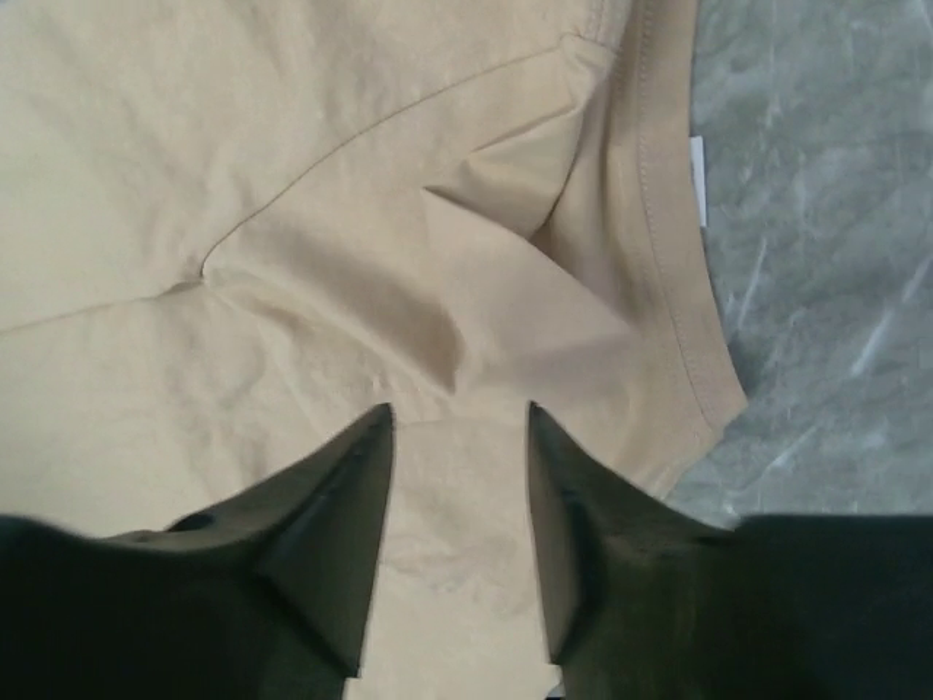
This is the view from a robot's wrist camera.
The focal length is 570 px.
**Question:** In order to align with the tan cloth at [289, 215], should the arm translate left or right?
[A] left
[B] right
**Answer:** [A] left

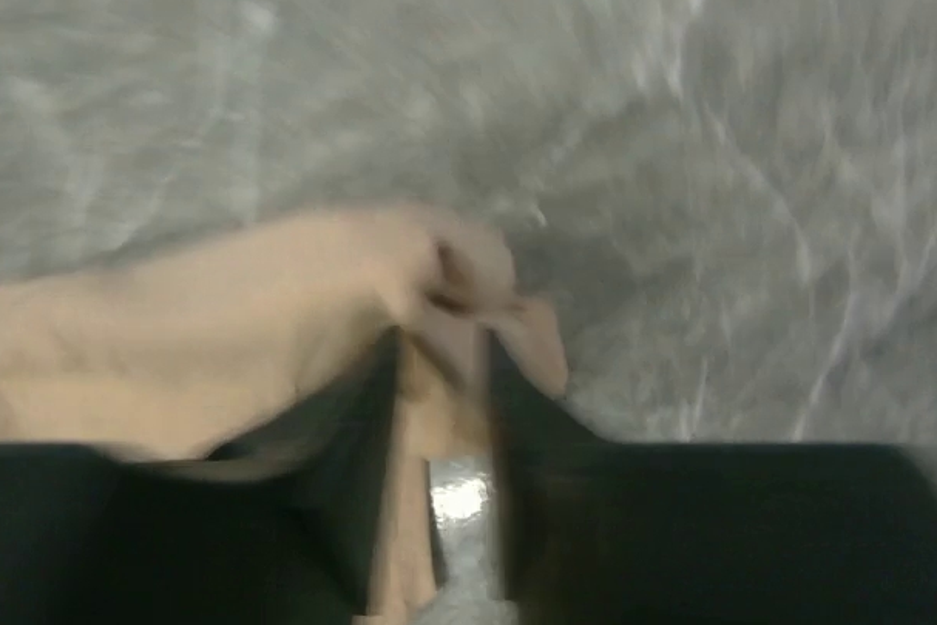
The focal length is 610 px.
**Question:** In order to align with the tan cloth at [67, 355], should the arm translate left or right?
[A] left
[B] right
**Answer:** [A] left

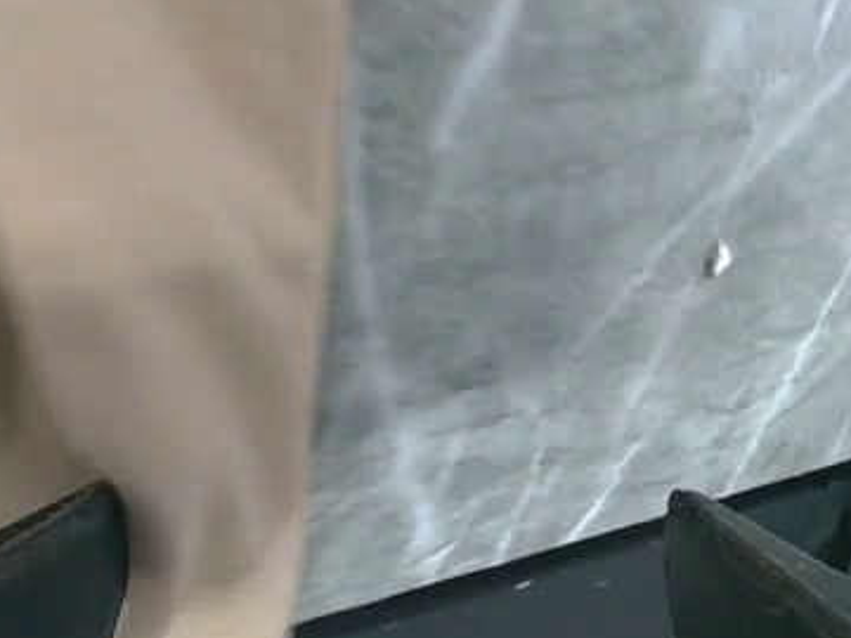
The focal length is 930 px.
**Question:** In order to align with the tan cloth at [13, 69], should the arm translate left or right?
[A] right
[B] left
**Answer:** [B] left

